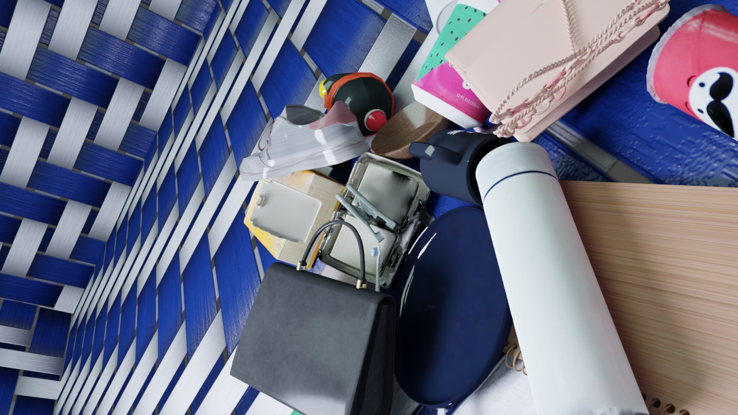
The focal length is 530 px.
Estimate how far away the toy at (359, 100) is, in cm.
74.9
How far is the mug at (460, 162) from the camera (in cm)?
53.3
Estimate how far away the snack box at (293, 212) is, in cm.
87.5
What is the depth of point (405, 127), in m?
0.642
